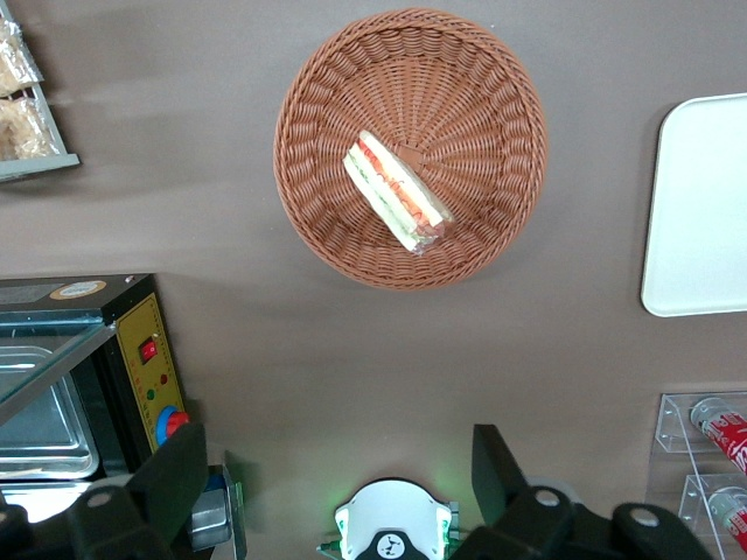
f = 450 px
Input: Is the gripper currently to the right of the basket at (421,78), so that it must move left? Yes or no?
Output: no
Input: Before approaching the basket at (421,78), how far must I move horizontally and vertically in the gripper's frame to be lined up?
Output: 6.4 cm to the right; 22.1 cm up
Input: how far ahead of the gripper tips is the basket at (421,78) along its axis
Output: 37.0 cm
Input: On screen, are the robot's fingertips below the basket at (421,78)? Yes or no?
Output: yes
